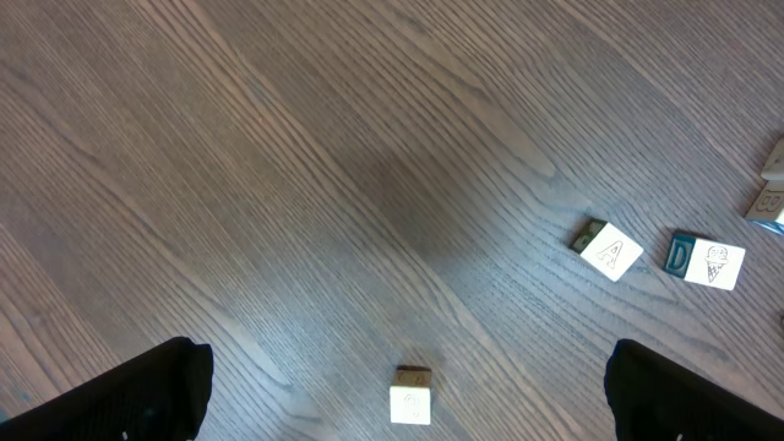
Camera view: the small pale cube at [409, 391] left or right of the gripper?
Going by the photo, right.
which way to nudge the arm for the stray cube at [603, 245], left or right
The answer is right.
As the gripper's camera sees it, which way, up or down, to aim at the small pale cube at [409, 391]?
Shift down.
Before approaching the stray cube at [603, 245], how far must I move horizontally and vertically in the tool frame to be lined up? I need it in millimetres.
Go 144 mm to the right and 62 mm down.
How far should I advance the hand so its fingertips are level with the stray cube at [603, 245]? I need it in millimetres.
Roughly 166 mm ahead of the tips.
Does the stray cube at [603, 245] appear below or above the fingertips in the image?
In the image, the stray cube at [603, 245] is above the fingertips.
